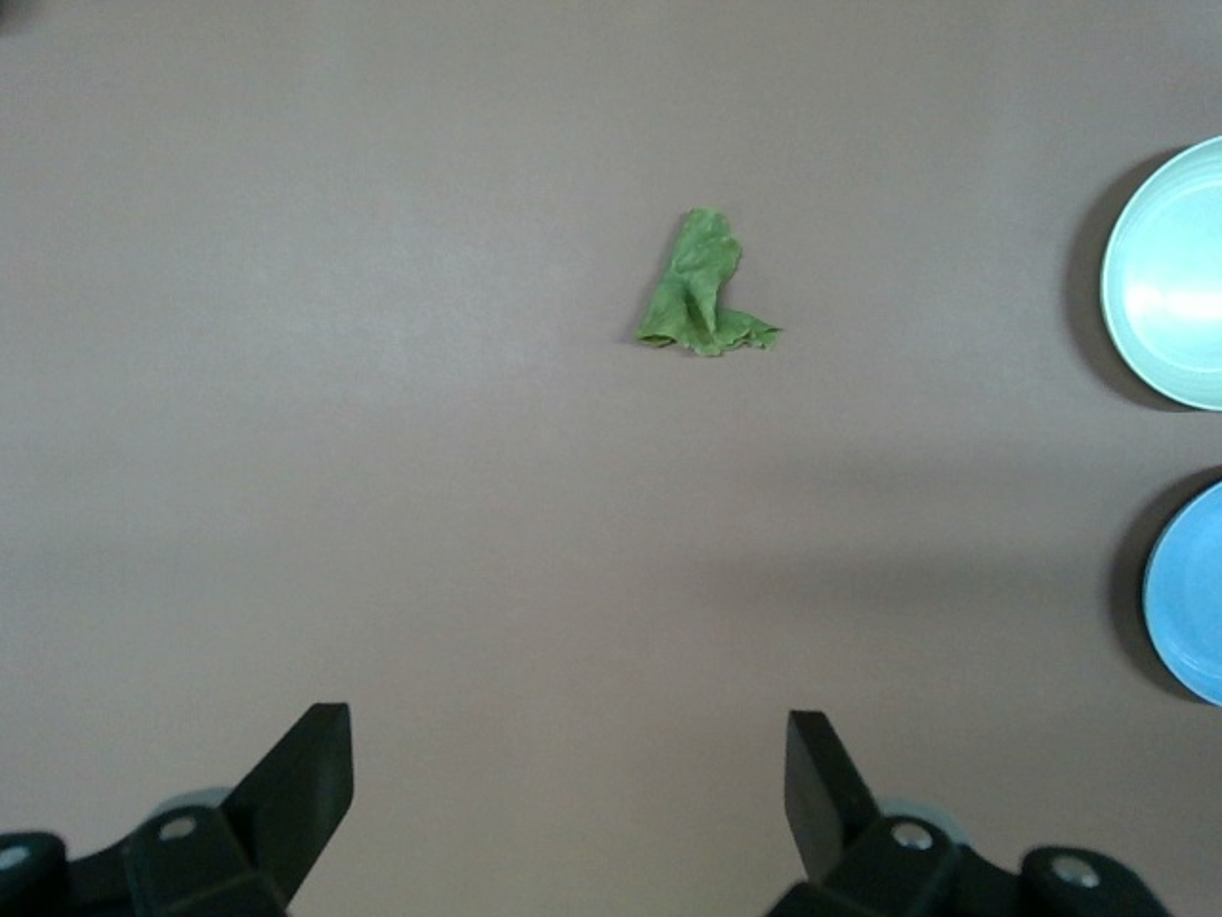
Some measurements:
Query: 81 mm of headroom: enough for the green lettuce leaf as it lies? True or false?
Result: true
